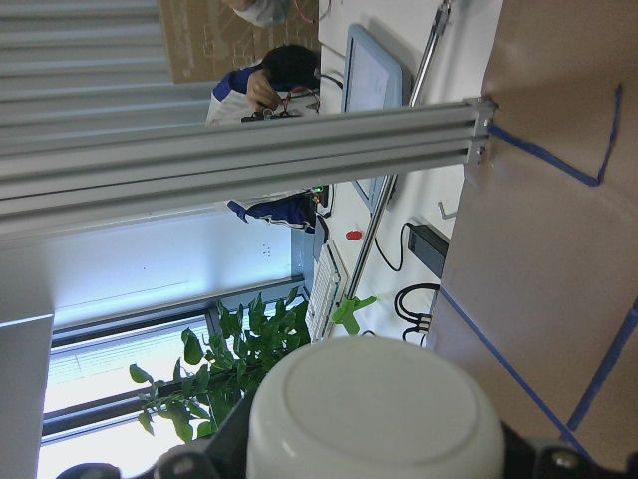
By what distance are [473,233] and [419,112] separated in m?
0.18

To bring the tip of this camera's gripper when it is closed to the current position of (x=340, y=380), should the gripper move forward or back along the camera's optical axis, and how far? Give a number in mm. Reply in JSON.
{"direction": "back", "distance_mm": 45}

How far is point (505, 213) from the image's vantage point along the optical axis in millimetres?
499

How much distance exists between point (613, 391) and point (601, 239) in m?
0.14

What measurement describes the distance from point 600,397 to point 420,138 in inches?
11.64

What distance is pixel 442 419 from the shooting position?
0.338 feet

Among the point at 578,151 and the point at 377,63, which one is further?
the point at 377,63

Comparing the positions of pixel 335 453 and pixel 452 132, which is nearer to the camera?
pixel 335 453

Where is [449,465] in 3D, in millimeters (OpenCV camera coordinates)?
(26, 45, 93)

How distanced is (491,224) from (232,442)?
46.4 centimetres

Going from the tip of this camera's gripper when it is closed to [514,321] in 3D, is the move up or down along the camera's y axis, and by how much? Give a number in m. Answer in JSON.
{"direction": "down", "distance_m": 0.034}

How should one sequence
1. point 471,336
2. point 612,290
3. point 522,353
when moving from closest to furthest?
point 612,290 → point 522,353 → point 471,336

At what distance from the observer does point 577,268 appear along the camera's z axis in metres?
0.42

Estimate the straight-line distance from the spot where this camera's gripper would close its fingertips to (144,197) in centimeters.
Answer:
29.9

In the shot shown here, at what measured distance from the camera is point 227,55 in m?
2.67

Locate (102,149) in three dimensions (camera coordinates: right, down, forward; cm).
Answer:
(-17.2, -7.1, 36.4)

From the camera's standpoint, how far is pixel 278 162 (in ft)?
1.38

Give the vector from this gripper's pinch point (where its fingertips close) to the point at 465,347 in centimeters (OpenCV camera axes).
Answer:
(18.0, 8.7, 45.8)

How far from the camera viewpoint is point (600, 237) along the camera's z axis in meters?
0.40

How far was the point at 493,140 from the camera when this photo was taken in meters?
0.49

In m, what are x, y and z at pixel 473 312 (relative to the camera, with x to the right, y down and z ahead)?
(0.193, 0.093, 0.590)

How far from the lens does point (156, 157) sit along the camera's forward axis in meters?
0.38

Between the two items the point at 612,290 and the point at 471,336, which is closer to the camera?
the point at 612,290

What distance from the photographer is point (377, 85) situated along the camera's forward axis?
0.80 m

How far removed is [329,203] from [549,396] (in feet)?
2.63

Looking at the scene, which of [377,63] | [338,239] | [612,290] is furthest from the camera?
[338,239]

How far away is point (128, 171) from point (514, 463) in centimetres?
35.3
